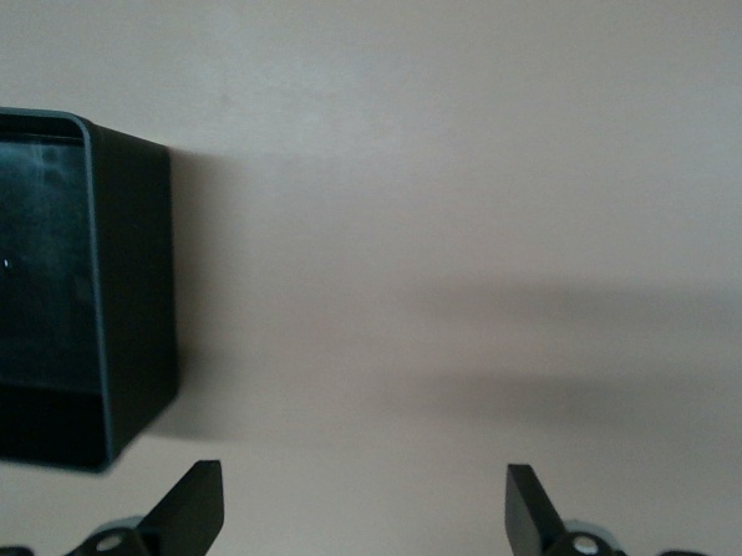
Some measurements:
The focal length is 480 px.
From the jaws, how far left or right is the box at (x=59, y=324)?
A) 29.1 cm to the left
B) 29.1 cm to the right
A
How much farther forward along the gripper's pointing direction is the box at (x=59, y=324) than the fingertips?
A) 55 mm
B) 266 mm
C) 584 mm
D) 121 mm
B
